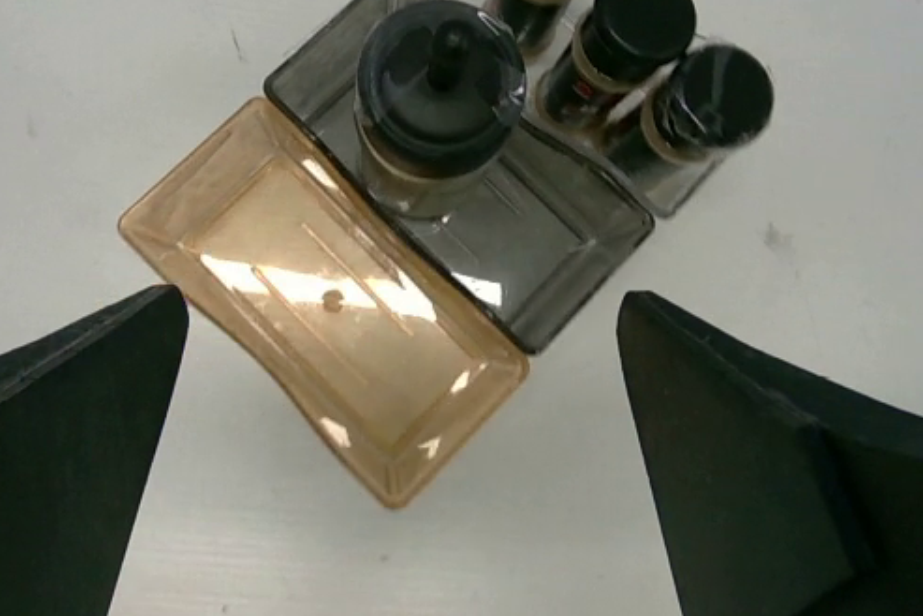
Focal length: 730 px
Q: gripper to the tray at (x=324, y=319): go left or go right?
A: left
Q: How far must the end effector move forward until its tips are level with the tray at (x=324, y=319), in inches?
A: ~4.1 inches
